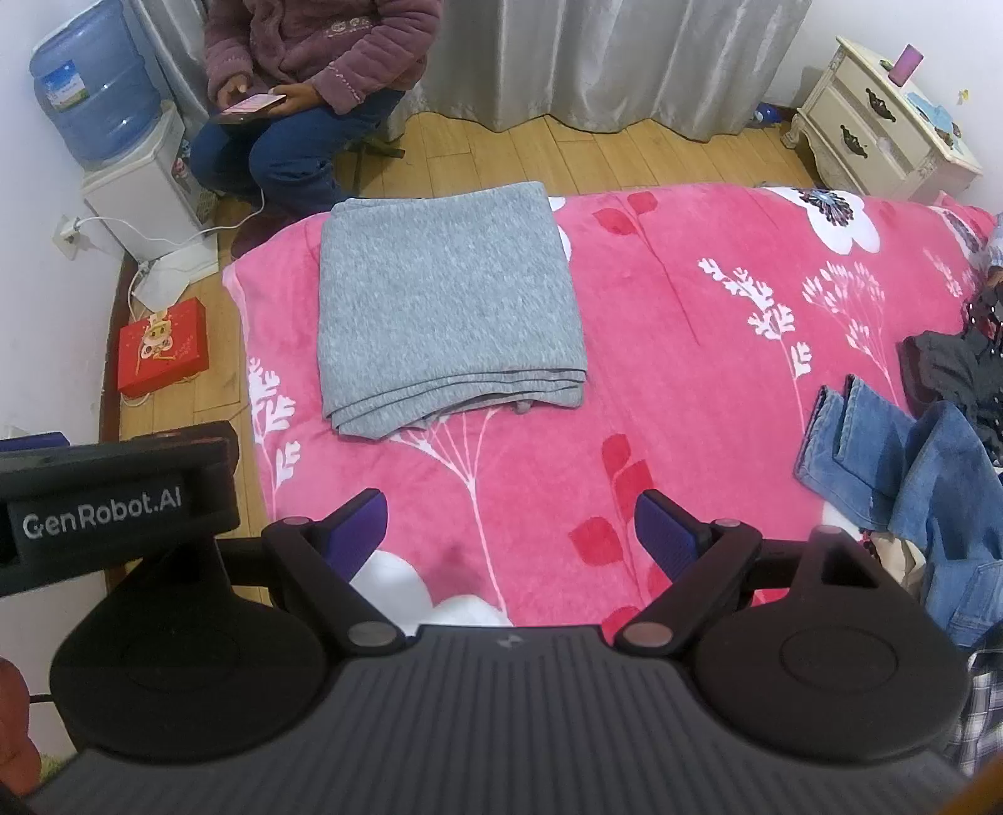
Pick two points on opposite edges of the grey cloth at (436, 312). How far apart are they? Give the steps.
Physical size ≈ 23.8 cm
Opposite edges: (319, 324), (575, 298)
Size in pixels = sqrt((575 - 319)^2 + (324 - 298)^2) = 257 px
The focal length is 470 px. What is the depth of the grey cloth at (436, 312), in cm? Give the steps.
Distance = focal length * physical size / size in pixels = 470 * 23.8 / 257 = 43.5 cm
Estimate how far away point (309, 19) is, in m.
0.577
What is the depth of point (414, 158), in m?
1.179
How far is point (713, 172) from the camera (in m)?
1.257
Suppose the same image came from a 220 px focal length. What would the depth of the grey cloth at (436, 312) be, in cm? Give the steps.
Distance = focal length * physical size / size in pixels = 220 * 23.8 / 257 = 20.4 cm
